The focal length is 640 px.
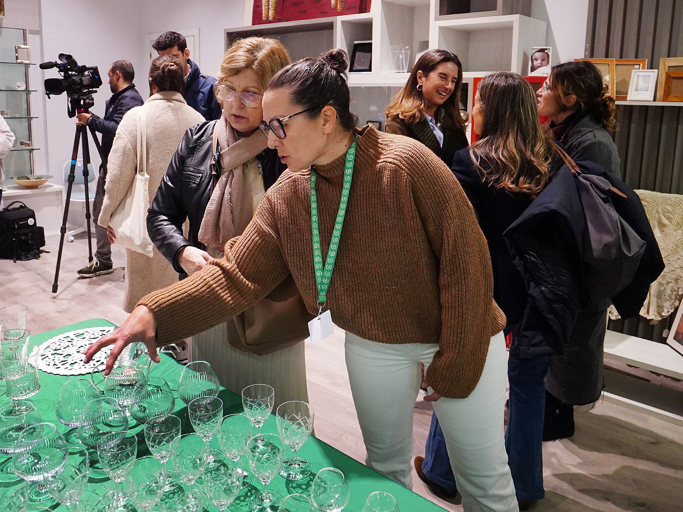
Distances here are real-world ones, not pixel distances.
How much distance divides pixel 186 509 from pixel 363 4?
13.5 feet

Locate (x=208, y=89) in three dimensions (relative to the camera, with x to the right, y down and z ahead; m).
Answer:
(-0.86, -1.08, 4.15)

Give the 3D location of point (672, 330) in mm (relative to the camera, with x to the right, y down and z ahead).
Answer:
(1734, 389, 3372)

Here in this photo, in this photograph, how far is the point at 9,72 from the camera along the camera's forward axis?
636cm

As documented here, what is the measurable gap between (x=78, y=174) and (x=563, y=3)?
5.00 metres

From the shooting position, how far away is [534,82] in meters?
3.56

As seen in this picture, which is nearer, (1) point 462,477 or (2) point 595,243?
(1) point 462,477

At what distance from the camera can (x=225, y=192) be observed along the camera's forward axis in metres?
2.07

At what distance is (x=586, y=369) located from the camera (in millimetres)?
2502

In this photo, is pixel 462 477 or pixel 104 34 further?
pixel 104 34

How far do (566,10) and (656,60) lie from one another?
0.63 metres

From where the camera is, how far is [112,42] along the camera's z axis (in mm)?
7397

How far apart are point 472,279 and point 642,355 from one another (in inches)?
87.2

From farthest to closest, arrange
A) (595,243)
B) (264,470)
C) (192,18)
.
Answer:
(192,18) > (595,243) > (264,470)

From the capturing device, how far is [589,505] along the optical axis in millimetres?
2496

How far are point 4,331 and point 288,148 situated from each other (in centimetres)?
88

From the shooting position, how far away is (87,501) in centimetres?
117

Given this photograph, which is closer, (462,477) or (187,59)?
(462,477)

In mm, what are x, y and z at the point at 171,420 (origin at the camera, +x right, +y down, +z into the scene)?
(-355, 345, 1344)

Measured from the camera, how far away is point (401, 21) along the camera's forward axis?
4373 millimetres

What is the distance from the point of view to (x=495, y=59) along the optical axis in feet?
13.1

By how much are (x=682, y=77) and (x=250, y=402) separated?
293cm

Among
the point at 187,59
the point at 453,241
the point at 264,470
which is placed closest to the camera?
the point at 264,470
